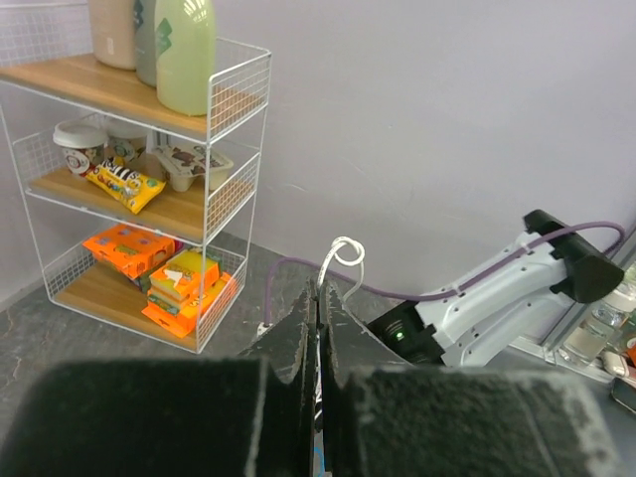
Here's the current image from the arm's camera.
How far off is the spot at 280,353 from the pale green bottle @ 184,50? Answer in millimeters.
~467 mm
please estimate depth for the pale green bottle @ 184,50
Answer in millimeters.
~448 mm
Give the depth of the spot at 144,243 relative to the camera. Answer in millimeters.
~718 mm
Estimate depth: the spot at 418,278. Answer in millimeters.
~911 mm
